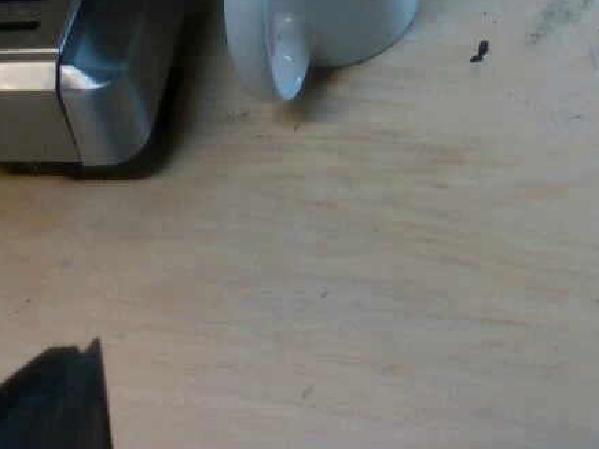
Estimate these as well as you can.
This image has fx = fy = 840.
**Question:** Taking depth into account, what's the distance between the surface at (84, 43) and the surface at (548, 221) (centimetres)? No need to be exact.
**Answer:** ~19 cm.

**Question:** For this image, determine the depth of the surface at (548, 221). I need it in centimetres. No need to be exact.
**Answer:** ~31 cm.

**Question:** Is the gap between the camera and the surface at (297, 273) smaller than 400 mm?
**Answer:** Yes.

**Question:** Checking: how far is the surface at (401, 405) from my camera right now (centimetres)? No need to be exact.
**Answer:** ~28 cm.

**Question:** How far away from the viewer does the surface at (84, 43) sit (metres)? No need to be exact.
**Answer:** ~0.32 m.

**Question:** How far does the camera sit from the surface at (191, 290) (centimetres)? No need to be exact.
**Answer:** ~32 cm.

